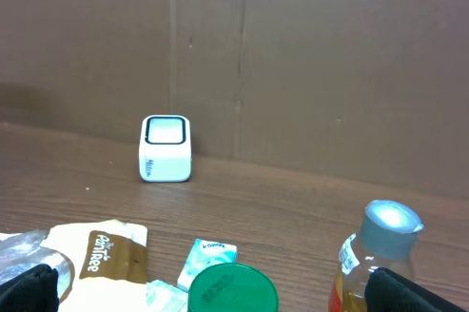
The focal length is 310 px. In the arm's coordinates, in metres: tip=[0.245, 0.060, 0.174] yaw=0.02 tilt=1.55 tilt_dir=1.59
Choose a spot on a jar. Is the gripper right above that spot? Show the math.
Jar: at (233, 302)
Where the gripper would land: below the picture
Gap right in the picture ~ 0.015 m
Gap up in the picture ~ 0.083 m
Picture right, in the arm's axes = (cos(yaw), sin(yaw)) = (cos(0.02), sin(0.02)) = (1.000, 0.020)
Picture up, in the arm's axes = (-sin(yaw), cos(yaw)) = (-0.020, 1.000)
Move = gap right * picture right + gap up * picture up = 0.015 * (1.000, 0.020) + 0.083 * (-0.020, 1.000) = (0.013, 0.083) m
Goal = tip + move = (0.245, 0.060) + (0.013, 0.083) = (0.258, 0.143) m
Distance to move = sqrt(0.013**2 + 0.083**2) = 0.084 m
Lined up (within 0.02 m)? 0.084 >= 0.02, so no
